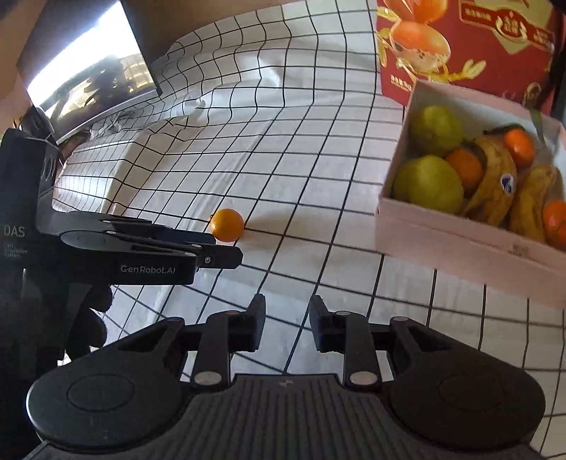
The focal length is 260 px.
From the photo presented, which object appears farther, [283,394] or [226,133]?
[226,133]

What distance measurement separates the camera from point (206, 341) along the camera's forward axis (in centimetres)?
7.3

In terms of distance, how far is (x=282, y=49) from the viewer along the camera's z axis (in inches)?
13.66

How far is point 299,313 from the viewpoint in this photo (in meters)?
0.205

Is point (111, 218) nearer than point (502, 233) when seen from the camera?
No

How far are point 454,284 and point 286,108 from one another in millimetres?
345

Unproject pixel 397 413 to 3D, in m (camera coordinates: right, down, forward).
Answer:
(0.024, 0.037, 0.044)

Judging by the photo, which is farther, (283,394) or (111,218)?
(111,218)

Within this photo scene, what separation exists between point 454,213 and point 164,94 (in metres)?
0.596

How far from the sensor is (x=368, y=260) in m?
0.213

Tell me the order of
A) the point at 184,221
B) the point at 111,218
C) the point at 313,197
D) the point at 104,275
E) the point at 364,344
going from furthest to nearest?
the point at 184,221, the point at 313,197, the point at 111,218, the point at 104,275, the point at 364,344

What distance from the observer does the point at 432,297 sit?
0.180m

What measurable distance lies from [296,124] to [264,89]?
95mm

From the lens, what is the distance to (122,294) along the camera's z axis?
272mm

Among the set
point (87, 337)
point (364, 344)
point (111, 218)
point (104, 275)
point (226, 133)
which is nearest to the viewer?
point (364, 344)

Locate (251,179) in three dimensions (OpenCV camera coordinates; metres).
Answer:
(-0.041, -0.071, 0.308)

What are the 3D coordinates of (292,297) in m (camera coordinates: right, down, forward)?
(0.005, 0.048, 0.215)

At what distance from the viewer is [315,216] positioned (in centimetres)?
25.3

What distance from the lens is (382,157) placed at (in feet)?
0.889

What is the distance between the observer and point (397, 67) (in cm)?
27.3

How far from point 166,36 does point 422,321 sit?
64.9cm

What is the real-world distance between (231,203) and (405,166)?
0.628 ft

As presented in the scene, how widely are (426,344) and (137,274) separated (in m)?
0.141
